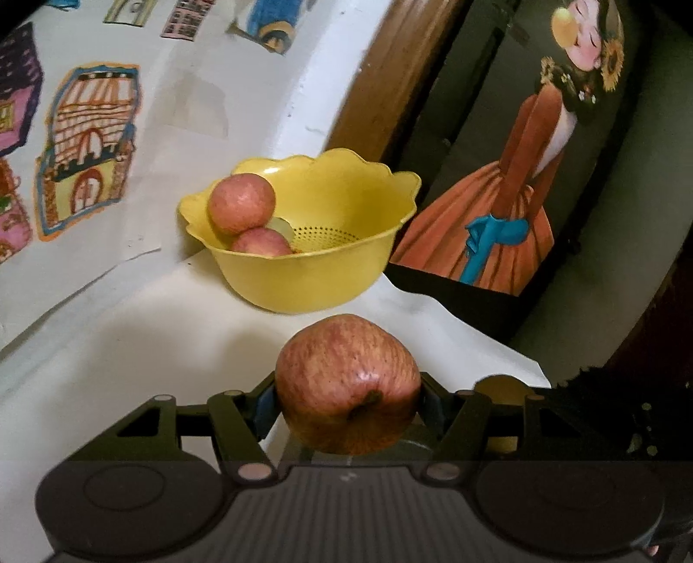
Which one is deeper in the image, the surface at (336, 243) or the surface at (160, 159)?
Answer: surface at (336, 243)
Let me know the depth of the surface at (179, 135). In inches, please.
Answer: 8.2
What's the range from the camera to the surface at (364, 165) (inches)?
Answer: 13.1
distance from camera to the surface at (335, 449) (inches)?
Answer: 5.0
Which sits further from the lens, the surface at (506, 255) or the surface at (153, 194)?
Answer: surface at (506, 255)
